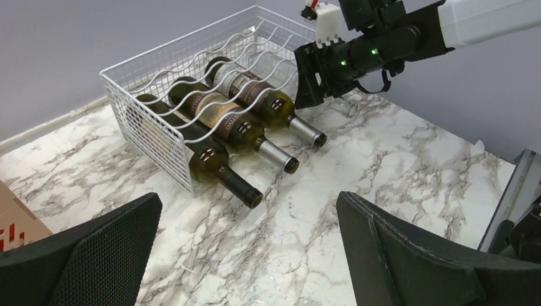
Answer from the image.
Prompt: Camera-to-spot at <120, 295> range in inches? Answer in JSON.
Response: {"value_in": 4.1}

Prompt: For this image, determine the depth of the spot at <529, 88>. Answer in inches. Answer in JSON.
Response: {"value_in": 22.9}

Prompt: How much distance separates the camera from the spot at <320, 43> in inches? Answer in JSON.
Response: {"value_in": 19.9}

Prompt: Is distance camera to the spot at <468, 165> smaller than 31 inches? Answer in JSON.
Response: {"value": true}

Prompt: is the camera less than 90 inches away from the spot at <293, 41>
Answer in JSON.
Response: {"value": true}

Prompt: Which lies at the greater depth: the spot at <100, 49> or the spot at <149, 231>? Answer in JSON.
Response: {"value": "spot at <100, 49>"}

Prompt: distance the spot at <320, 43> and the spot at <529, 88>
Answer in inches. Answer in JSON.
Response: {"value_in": 16.1}

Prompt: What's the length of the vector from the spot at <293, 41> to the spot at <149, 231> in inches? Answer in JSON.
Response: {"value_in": 32.6}

